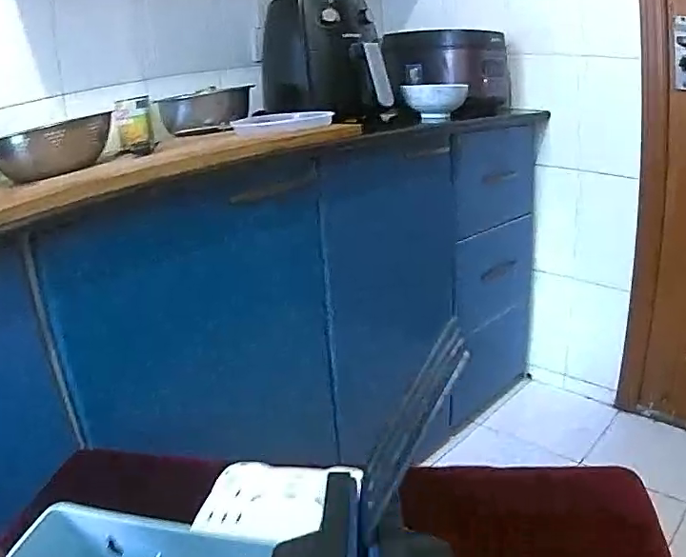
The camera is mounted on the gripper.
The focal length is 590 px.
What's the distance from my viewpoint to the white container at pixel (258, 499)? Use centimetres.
36.2
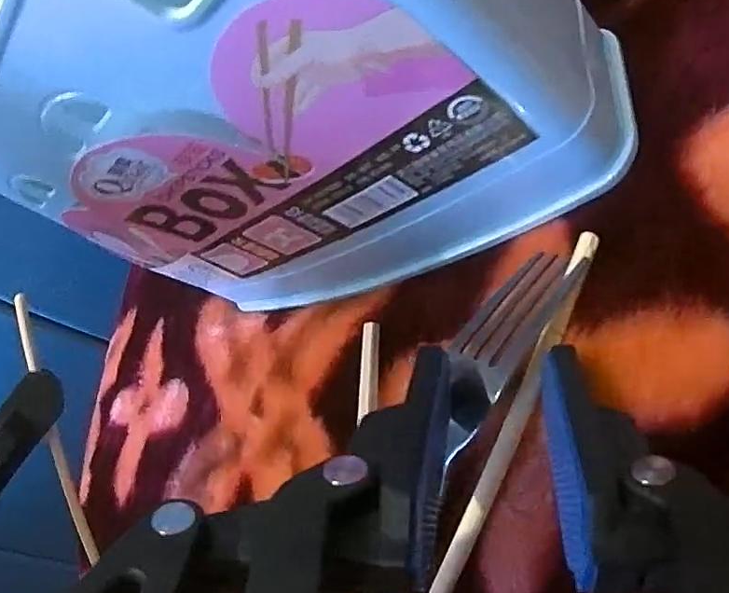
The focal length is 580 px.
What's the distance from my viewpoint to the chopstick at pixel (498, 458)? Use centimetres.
12.9
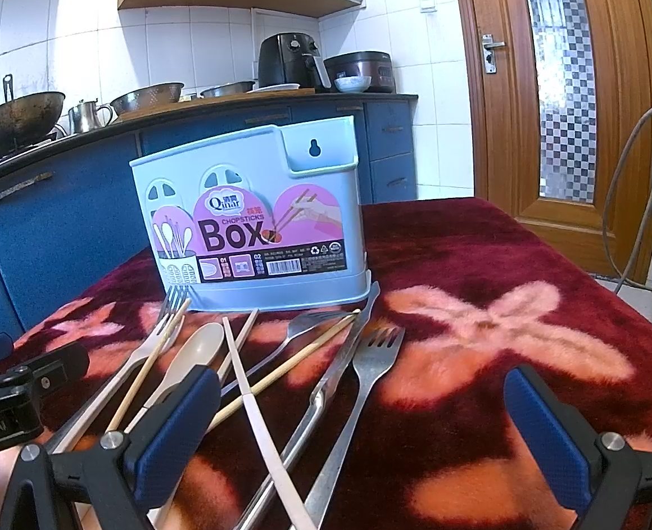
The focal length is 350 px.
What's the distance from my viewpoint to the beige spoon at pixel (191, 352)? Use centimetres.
20.7
